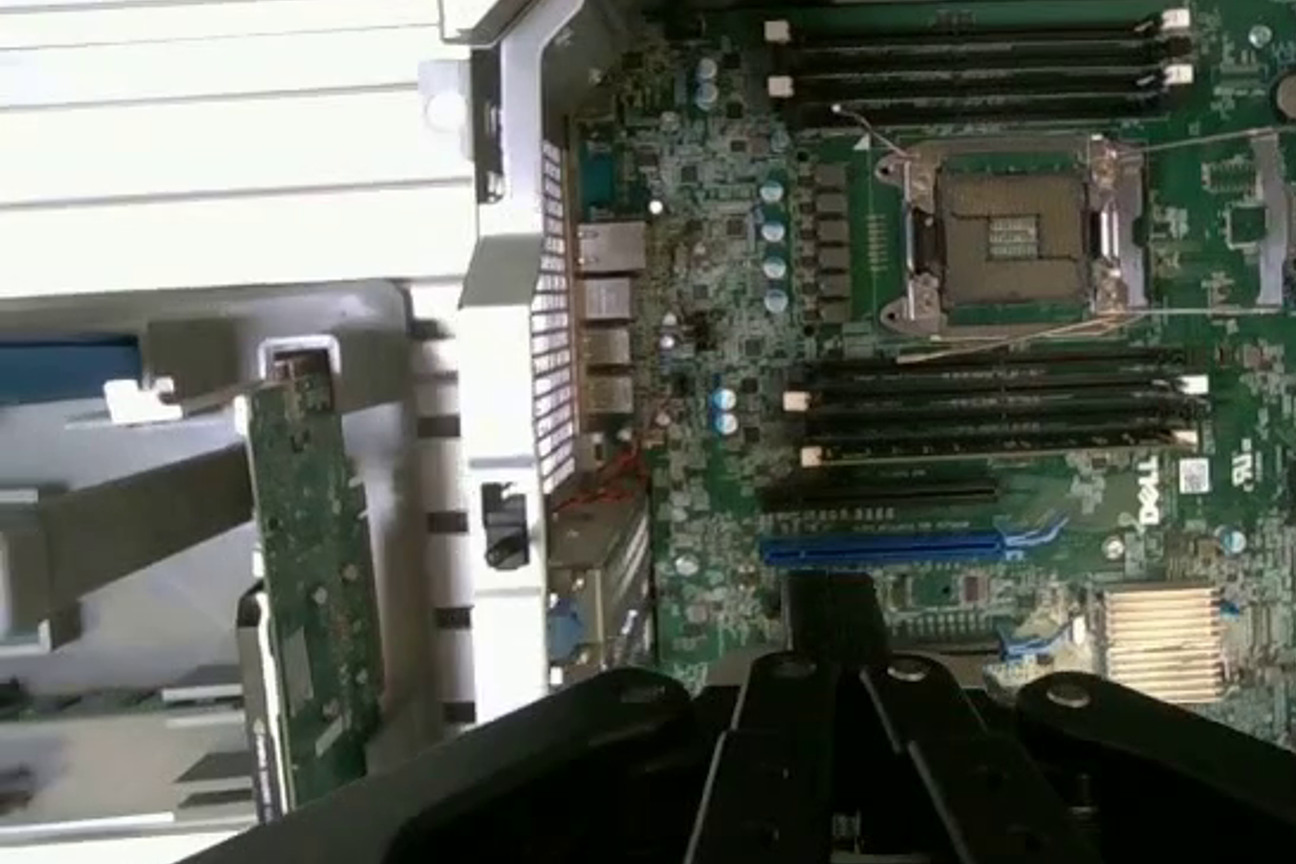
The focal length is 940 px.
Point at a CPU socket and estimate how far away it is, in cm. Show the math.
Location: (1021, 243)
Edges: (904, 239), (1132, 233)
Apparent size = √((1132 − 904)² + (239 − 233)²) = 228 px
Physical size ≈ 8.5 cm
Depth = focal length × physical size / apparent size = 940 × 8.5 / 228 = 35.0 cm
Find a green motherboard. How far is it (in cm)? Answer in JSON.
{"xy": [1000, 321], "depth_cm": 35.5}
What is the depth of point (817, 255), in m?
0.355
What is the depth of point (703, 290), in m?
0.356
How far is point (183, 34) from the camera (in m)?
0.376
